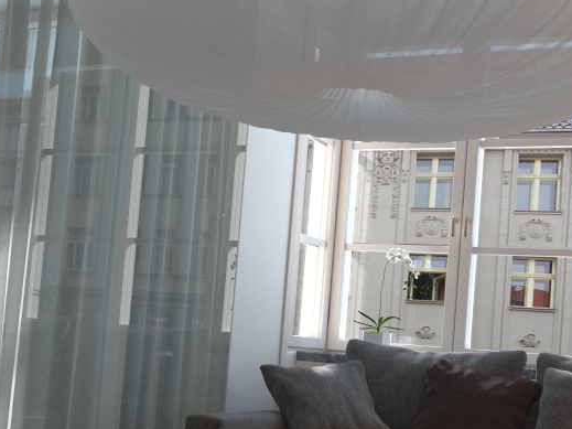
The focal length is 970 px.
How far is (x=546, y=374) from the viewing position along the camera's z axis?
3.79 metres

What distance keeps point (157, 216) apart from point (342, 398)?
1040mm

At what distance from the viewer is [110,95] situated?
3.51 meters

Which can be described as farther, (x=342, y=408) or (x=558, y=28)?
(x=342, y=408)

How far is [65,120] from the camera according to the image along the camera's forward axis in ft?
10.8

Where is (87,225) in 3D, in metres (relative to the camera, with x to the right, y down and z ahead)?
(-0.67, 0.04, 3.39)

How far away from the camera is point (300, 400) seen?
3.84 metres

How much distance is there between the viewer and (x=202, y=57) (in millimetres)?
2277

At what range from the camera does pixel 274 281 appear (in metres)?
4.55

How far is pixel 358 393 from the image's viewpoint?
401 cm

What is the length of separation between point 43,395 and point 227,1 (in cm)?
168

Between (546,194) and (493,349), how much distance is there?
10.3 m

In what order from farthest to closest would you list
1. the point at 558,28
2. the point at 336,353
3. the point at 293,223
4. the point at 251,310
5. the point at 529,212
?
the point at 529,212 → the point at 336,353 → the point at 293,223 → the point at 251,310 → the point at 558,28

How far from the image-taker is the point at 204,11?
208 centimetres

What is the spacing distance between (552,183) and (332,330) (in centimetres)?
5819

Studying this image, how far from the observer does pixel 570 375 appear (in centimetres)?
372

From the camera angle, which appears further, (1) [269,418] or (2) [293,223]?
(2) [293,223]

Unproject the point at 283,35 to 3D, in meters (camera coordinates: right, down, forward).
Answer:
(0.00, -0.37, 2.09)

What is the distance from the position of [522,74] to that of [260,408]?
8.64 ft

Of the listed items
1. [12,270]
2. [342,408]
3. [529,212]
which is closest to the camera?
[12,270]

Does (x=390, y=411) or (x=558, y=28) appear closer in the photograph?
(x=558, y=28)

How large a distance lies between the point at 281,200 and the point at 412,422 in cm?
125

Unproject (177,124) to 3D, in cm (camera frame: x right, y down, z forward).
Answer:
(-41, -35, 387)
